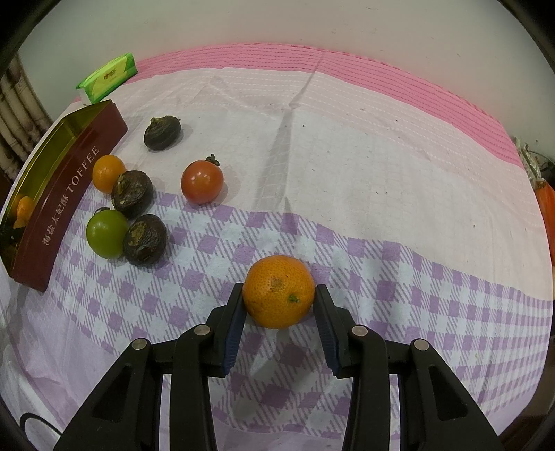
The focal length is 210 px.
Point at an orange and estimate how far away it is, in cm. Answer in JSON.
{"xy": [278, 287], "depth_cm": 9.8}
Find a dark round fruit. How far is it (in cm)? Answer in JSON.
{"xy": [145, 240], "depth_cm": 11.8}
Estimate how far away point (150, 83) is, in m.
0.26
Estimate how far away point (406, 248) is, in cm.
13.8
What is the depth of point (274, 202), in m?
0.15
